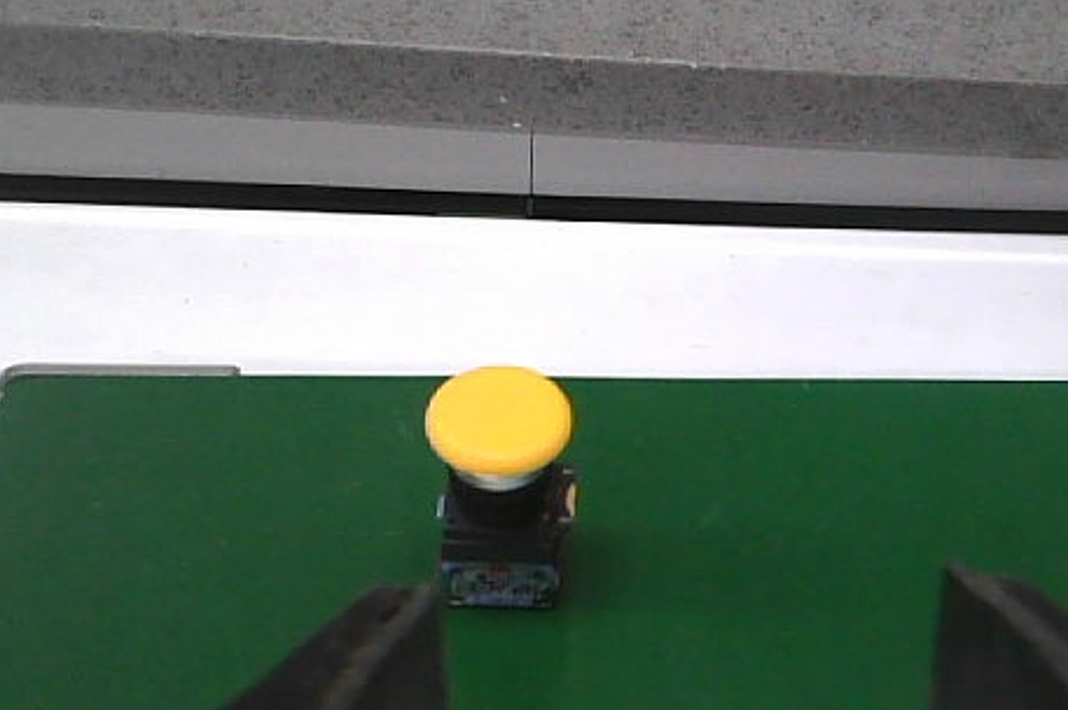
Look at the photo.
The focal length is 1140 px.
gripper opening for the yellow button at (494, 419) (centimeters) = 3.8
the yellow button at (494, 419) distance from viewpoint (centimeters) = 30.3
